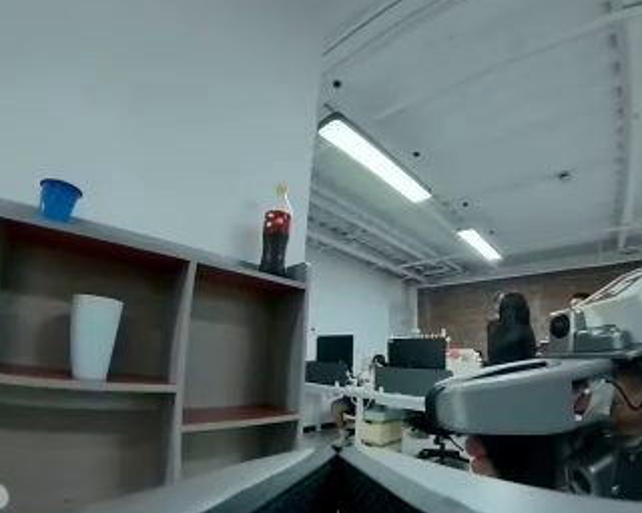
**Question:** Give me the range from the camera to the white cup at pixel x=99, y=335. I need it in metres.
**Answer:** 0.39

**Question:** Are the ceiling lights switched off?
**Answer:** No, they are on.

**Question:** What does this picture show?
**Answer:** It shows an office with a shelf unit holding cups and a bottle on the left, and desks with monitors in the background.

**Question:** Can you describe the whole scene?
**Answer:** A grey shelf unit stands against a plain wall, with a blue cup and a bottle of dark drink on top and a white cup on a shelf inside. Beyond it is an office with desks, monitors and a person with long dark hair, under bright ceiling lights. Parts of grey equipment show at the bottom and right of the view.

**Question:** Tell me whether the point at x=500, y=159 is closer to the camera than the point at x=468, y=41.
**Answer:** No

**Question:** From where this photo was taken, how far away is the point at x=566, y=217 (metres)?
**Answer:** 3.34

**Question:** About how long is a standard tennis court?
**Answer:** A standard tennis court is about 23.8 metres long.

